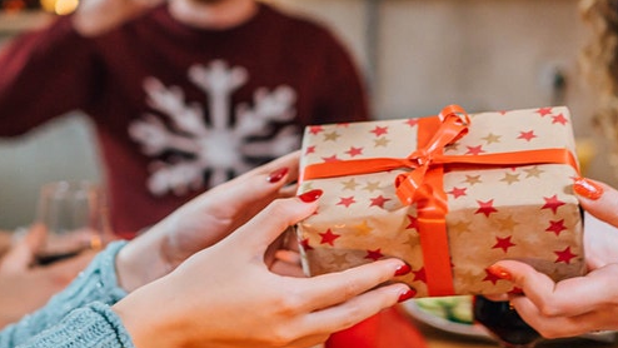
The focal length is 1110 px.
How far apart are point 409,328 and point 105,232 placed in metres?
0.53

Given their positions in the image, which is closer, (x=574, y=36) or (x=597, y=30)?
(x=597, y=30)

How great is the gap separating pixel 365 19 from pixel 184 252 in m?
3.76

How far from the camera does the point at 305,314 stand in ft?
3.48

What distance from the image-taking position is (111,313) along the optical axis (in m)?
1.02

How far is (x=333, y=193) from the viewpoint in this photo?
1.04 meters

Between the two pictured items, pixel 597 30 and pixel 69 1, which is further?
pixel 69 1

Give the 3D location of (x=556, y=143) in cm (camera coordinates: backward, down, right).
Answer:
(-106, -3, 22)

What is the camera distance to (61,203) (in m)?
1.69

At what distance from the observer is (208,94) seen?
10.2 ft

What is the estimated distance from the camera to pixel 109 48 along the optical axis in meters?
3.13

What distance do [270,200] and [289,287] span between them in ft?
0.84

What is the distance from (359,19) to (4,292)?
344cm

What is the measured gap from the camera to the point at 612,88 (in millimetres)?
2246

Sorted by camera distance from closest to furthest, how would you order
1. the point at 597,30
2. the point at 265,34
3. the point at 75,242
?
1. the point at 75,242
2. the point at 597,30
3. the point at 265,34

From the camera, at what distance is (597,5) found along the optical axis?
2198 millimetres

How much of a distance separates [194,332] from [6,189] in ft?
12.7

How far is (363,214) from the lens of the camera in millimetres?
1019

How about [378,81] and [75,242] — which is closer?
[75,242]

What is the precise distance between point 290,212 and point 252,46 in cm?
223

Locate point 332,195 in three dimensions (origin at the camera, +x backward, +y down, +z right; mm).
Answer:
(-1040, 20, 20)

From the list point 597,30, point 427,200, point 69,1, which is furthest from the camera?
point 69,1

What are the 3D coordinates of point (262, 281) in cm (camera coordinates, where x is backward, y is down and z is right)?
(-104, 10, -4)
